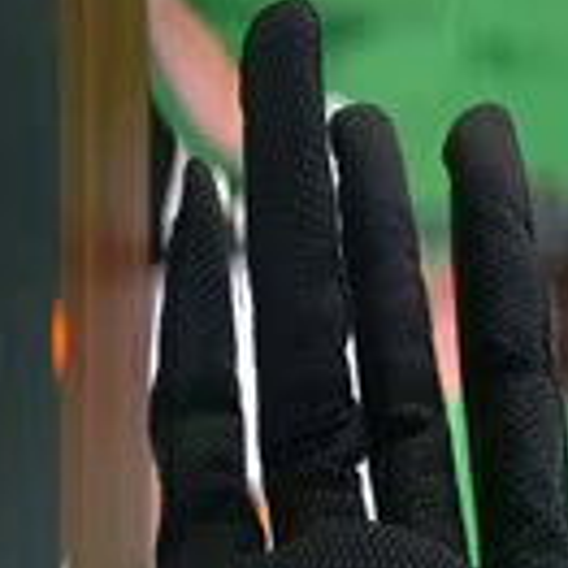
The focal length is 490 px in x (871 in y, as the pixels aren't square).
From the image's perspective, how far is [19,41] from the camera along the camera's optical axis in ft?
0.974

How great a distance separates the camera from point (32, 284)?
11.63 inches

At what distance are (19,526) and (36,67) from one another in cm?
14.6

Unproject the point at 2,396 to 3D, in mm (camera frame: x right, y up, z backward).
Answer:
(-138, -32, -268)

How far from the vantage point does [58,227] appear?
1.059ft

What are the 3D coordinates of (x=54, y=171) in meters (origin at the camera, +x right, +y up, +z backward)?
(-0.135, 0.037, -0.323)

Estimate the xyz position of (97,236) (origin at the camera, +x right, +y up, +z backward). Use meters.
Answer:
(-0.127, 0.018, -0.371)

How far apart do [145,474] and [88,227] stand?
132mm

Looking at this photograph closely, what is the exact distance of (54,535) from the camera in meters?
0.301

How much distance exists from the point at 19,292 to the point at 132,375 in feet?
0.440

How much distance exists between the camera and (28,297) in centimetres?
29.2

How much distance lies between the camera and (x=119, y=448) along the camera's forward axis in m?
0.385

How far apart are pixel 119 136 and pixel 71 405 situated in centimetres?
13.9

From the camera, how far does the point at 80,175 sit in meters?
0.352

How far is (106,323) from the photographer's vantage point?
14.76 inches

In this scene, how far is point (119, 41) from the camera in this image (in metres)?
0.424
